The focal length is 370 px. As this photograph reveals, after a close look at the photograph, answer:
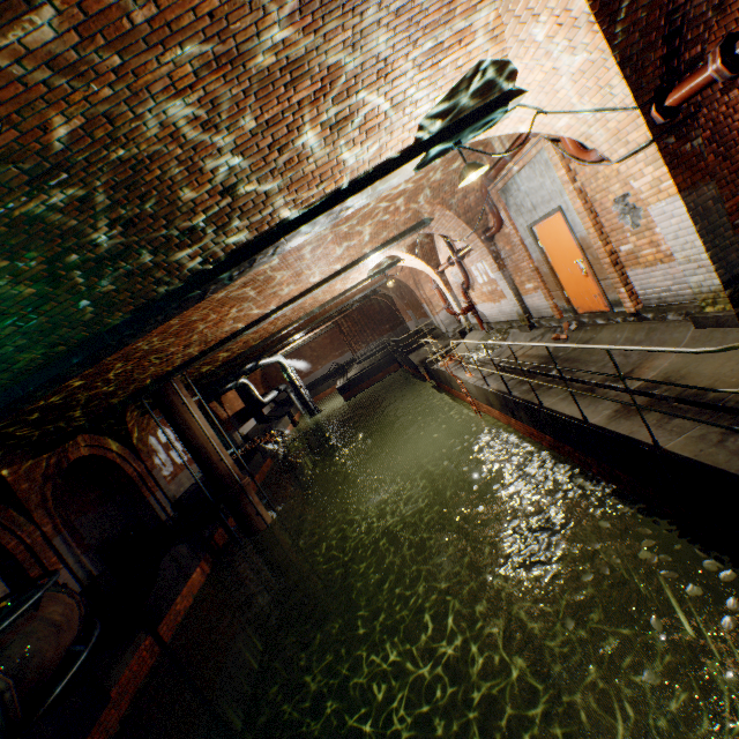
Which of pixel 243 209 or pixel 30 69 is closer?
pixel 30 69

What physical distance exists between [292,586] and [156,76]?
44.8 ft

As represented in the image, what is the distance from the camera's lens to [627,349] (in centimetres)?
369

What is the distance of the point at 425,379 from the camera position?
759 inches

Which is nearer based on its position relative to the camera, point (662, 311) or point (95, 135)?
point (95, 135)

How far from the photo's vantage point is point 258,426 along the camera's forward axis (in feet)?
93.5

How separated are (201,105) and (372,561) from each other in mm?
15525

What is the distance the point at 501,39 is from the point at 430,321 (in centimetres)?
1795

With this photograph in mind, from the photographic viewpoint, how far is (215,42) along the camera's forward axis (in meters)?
2.24

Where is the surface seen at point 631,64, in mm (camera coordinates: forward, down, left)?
(3969, -3280, -2809)

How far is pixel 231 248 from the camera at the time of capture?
4453 mm

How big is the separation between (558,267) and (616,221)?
1888mm

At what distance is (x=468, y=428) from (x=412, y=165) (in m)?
12.4

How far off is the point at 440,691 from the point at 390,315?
78.8 feet

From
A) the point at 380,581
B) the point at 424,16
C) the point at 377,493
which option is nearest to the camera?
the point at 424,16

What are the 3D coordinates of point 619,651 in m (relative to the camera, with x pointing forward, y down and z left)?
(6.91, 5.28, -4.68)

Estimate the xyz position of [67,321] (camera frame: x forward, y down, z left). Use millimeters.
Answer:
(4047, -525, 3307)

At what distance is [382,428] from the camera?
91.4 feet

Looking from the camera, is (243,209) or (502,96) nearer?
(243,209)

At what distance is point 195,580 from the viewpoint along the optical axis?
1075cm

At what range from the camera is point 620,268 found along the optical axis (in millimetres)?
6211

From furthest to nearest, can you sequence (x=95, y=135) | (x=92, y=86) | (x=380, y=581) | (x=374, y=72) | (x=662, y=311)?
(x=380, y=581)
(x=662, y=311)
(x=374, y=72)
(x=95, y=135)
(x=92, y=86)

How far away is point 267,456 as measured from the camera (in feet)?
68.1
